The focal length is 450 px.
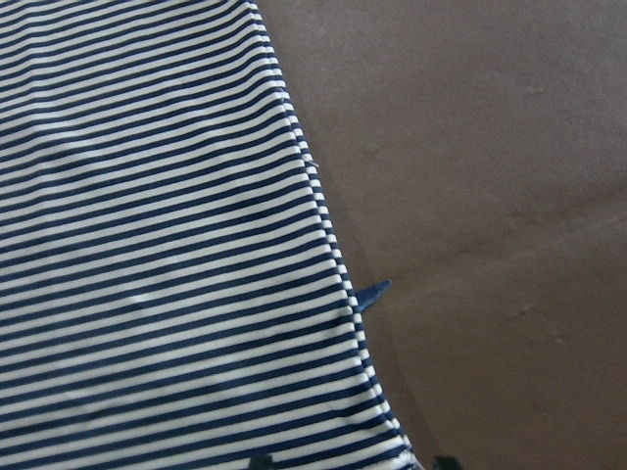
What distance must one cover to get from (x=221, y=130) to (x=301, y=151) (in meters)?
0.038

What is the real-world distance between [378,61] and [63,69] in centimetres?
15.0

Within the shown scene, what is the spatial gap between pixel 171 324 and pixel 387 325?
0.277 feet

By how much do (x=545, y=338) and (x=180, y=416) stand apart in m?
0.138

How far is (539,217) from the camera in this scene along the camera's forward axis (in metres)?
0.177

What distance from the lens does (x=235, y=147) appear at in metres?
0.195

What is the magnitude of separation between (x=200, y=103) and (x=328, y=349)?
122 millimetres

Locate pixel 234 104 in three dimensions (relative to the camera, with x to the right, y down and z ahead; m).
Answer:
(-0.036, -0.058, 0.202)

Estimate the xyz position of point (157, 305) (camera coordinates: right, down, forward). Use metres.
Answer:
(-0.063, 0.029, 0.182)

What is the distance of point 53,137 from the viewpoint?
20.6 cm

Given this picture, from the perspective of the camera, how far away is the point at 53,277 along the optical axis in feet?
0.623

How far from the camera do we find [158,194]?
0.195 meters

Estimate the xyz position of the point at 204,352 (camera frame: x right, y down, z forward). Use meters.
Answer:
(-0.043, 0.046, 0.174)

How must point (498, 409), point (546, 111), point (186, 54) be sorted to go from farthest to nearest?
point (186, 54), point (546, 111), point (498, 409)

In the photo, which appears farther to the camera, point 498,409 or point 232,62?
point 232,62

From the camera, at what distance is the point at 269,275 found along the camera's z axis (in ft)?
0.588

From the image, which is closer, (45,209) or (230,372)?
(230,372)

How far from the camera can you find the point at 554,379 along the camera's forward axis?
0.530 ft

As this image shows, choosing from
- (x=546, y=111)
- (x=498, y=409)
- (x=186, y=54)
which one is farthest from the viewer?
(x=186, y=54)

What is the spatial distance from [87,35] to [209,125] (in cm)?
8.4

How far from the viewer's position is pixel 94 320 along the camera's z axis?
0.183m

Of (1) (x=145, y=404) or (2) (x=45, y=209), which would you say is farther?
(2) (x=45, y=209)

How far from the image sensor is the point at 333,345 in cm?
16.7
